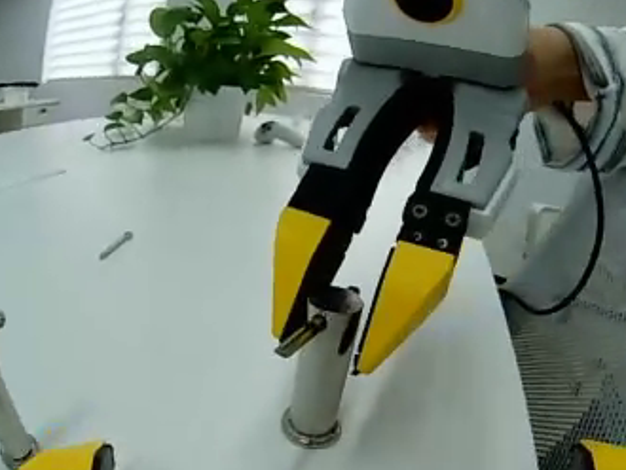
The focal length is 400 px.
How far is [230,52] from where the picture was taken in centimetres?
77.4

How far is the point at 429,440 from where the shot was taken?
6.19 inches

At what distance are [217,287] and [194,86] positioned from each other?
24.68 inches

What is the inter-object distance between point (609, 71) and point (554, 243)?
161mm

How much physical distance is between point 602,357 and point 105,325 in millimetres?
315

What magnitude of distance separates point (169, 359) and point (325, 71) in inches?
98.29

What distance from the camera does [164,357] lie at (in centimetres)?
18.7

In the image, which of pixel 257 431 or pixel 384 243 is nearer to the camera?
pixel 257 431

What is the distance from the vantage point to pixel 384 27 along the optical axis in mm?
148

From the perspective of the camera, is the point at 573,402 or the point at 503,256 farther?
the point at 503,256

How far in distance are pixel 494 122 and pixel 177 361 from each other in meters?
0.182

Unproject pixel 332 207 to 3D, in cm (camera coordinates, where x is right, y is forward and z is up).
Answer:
(0.7, 14.8, 1.0)

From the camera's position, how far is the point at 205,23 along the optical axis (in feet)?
2.605

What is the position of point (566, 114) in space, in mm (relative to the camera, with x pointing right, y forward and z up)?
(153, 204, 78)

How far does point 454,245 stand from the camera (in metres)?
0.130

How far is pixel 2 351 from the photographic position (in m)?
0.159

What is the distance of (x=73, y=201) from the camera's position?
15.26 inches

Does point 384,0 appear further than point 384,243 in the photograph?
No

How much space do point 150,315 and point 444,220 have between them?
171 millimetres

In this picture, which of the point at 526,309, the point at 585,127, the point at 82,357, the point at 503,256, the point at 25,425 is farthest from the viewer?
the point at 503,256

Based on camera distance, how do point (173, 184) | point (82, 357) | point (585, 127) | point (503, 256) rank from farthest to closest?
1. point (503, 256)
2. point (173, 184)
3. point (585, 127)
4. point (82, 357)

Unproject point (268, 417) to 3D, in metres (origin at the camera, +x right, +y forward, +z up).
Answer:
(-0.020, 0.161, -0.079)

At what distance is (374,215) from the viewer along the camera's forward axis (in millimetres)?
490
